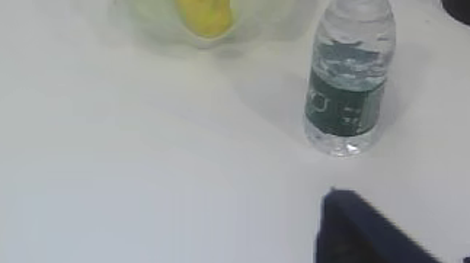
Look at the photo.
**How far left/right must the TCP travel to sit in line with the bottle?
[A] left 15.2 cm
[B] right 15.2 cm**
B

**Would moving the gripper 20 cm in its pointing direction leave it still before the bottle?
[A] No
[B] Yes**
B

